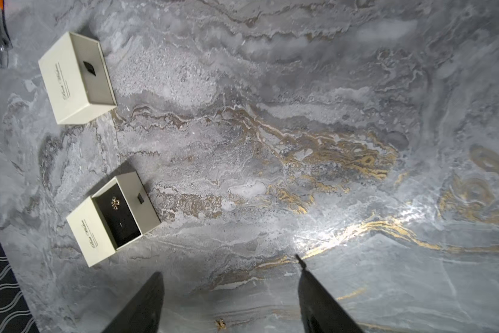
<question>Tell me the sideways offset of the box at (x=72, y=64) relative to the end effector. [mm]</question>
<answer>Left by 187 millimeters.</answer>
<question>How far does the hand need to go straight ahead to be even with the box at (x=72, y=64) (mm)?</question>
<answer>194 millimeters.</answer>
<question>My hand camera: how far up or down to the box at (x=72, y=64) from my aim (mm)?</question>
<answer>Up by 85 millimeters.</answer>
